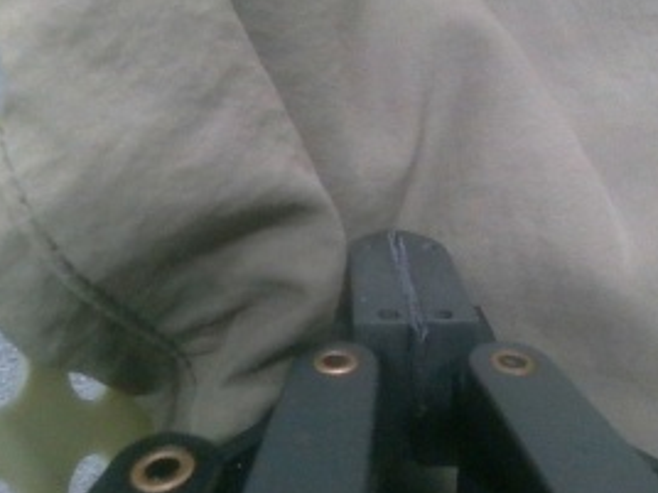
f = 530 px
The actual distance between the spot at pixel <47, 57> and the olive cloth at <190, 160> is close to 3 centimetres.
Comparing how far the spot at pixel <315, 35> and the spot at pixel <364, 337> are from the camera, the nearer is the spot at pixel <364, 337>.
The olive cloth at <190, 160> sits 9 centimetres from the camera.
Relative to the camera, the spot at pixel <47, 57> sits at a depth of 9 centimetres.
In camera coordinates, the spot at pixel <170, 87> has a depth of 9 centimetres.
